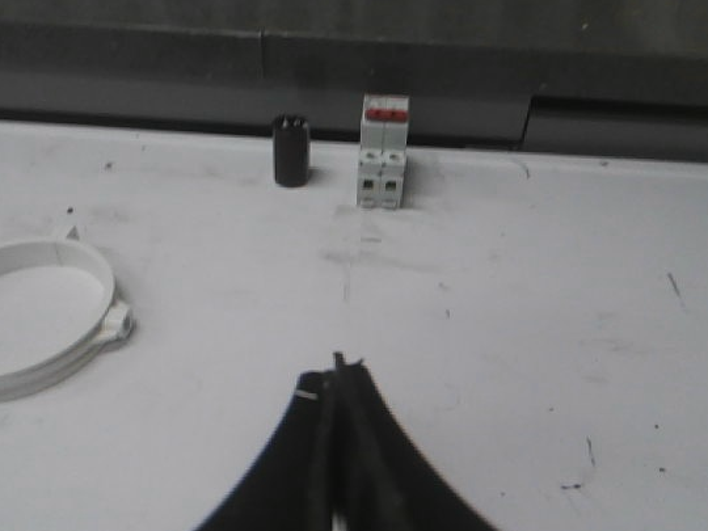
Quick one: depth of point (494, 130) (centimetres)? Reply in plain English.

Point (494, 130) sits 57.7 centimetres from the camera.

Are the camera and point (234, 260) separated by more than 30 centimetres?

yep

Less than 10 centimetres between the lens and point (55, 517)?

nope

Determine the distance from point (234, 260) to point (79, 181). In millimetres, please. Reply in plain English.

The distance separating point (234, 260) and point (79, 181) is roughly 168 millimetres.

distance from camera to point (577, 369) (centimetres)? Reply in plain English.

From where the picture was taken, point (577, 369) is about 39.6 centimetres away.

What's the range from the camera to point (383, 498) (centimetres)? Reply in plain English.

The depth of point (383, 498) is 7.5 centimetres.

